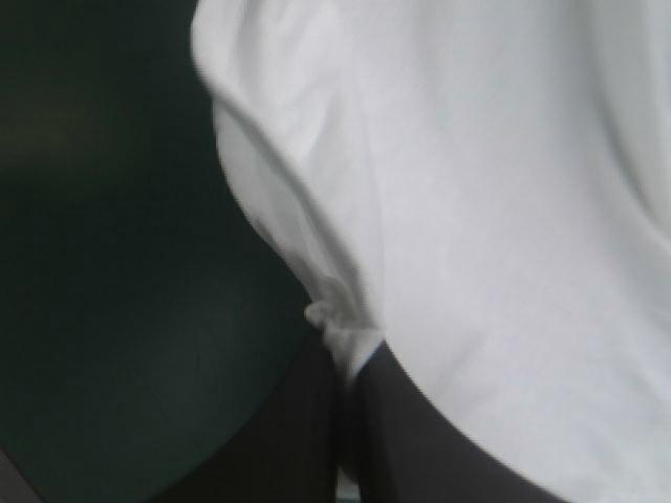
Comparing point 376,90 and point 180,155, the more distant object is point 180,155.
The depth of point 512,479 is 63 millimeters.
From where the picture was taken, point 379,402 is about 85 millimeters away.
